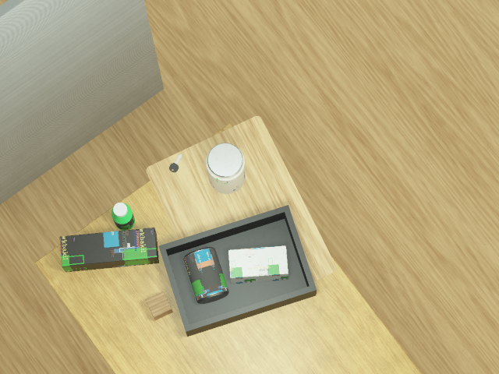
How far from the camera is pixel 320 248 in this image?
12.926ft

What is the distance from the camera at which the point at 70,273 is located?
3937mm

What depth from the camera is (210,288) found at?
3845mm

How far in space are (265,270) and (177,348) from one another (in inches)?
10.42

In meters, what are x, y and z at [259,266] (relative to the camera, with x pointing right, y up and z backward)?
(0.021, -0.173, -3.853)

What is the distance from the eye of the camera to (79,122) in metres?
4.516

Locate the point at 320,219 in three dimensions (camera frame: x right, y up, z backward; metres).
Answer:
(0.188, -0.085, -4.654)

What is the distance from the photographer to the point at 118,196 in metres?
4.678

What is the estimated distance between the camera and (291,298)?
151.14 inches

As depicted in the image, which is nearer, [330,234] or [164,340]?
[164,340]

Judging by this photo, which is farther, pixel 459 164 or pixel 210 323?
pixel 459 164

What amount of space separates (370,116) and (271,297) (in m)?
0.954

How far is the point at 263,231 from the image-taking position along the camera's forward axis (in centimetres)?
394.8

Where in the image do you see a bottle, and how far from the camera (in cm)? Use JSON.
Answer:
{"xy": [122, 216], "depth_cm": 384.8}

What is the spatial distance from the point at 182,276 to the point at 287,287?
0.234 meters

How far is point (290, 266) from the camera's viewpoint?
392.9 cm

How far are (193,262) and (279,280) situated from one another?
0.657ft
